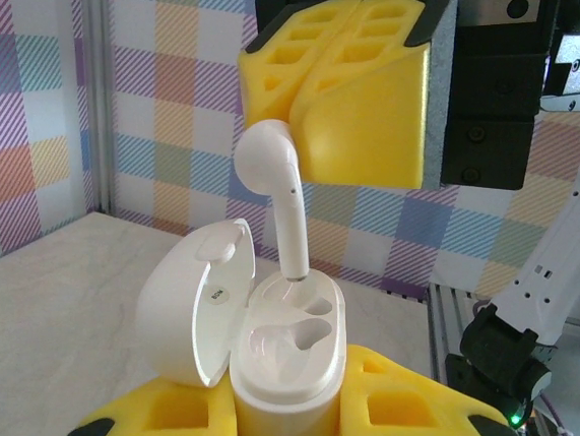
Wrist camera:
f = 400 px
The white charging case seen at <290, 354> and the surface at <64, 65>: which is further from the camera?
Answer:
surface at <64, 65>
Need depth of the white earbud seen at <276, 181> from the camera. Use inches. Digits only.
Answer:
3.0
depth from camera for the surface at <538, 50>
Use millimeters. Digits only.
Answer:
127
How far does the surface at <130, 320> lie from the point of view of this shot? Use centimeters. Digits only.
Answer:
56.7
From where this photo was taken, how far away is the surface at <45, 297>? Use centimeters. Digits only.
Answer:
58.5
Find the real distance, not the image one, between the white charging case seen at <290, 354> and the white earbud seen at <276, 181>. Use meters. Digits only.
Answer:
0.032
